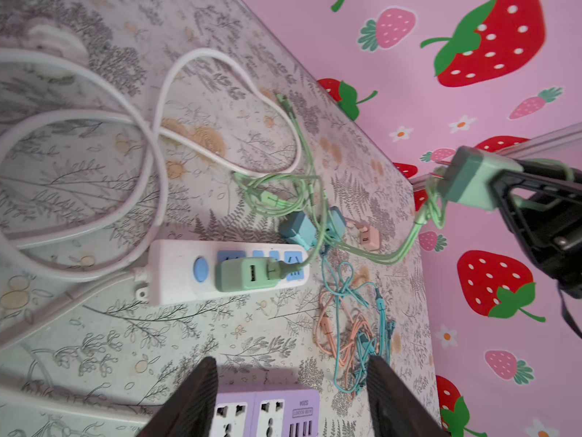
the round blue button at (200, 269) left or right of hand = Left
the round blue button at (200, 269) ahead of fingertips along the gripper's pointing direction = 5 in
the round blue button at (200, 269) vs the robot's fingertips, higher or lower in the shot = Higher
